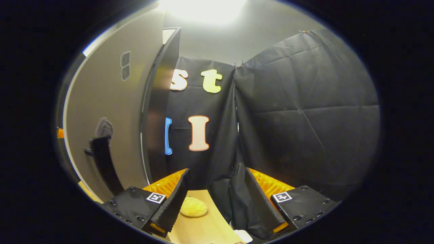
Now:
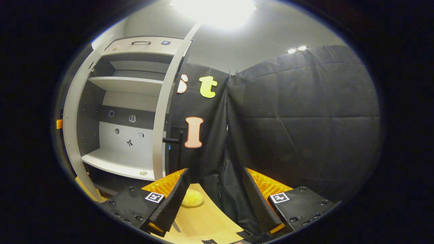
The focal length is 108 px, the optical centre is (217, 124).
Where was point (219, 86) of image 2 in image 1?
[225, 79]
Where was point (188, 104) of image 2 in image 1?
[190, 102]
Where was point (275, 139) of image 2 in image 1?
[296, 138]
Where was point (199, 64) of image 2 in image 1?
[199, 58]
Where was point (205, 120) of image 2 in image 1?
[211, 119]
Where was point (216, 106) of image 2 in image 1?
[224, 102]
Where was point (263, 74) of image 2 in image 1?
[273, 59]
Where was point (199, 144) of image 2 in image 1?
[206, 146]
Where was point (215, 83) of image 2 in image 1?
[220, 76]
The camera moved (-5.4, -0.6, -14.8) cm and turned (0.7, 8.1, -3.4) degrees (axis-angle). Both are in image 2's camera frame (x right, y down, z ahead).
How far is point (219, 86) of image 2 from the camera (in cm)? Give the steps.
Same point in image 1: (225, 79)
Lens distortion: too large to triangulate
Depth by eye: about 111.7 cm
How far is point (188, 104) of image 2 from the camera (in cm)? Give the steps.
Same point in image 1: (190, 102)
Lens distortion: small
With the camera's turn undone = (190, 102) rotated by (-0.7, -8.1, 3.4) degrees = (175, 100)
Parallax in x = 175 - 188 = -13 px
Pixels from centre = 175 - 217 = -42 px
Depth = (focal length * move right - pixels from centre * move ahead) / parallax = (108 * (-5.4) - (-42) * (-14.8)) / (-13) = (-583.2 - 621.6) / (-13) = -1204.8 / (-13) = 92.7 cm
